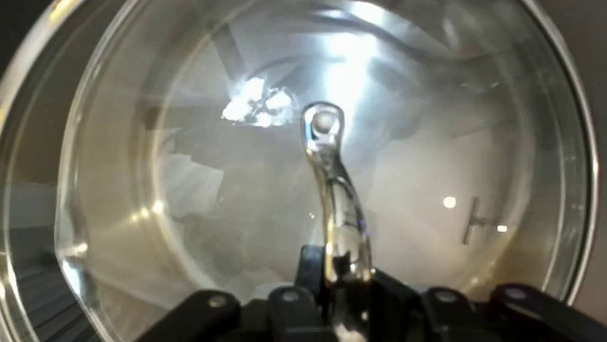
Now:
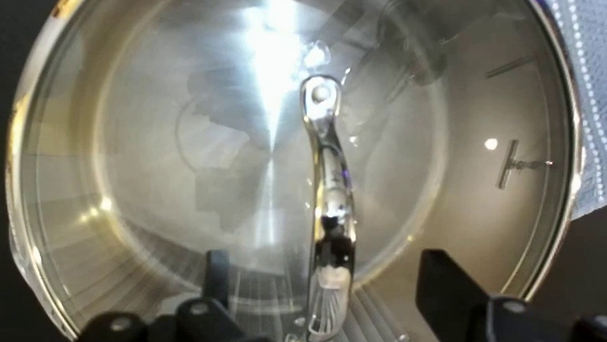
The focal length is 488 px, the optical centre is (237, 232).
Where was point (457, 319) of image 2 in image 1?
on the gripper
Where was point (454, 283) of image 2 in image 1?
on the gripper
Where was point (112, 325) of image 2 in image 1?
on the gripper
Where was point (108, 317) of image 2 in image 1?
on the gripper
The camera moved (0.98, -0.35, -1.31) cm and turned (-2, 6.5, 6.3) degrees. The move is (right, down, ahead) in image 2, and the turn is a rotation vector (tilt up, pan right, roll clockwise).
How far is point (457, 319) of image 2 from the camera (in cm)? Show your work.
Match in image 1: it moves with the camera, so can't triangulate
Estimated depth ≈ 14.0 cm
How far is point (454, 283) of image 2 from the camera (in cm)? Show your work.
Match in image 1: it moves with the camera, so can't triangulate
Estimated depth ≈ 14.3 cm
